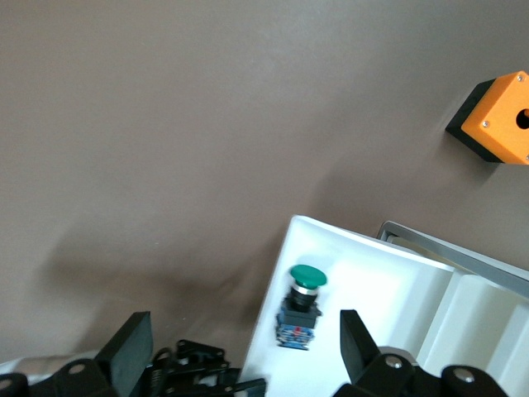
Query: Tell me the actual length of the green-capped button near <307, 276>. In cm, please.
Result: 3.6 cm
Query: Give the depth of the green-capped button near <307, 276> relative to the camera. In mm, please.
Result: 309 mm
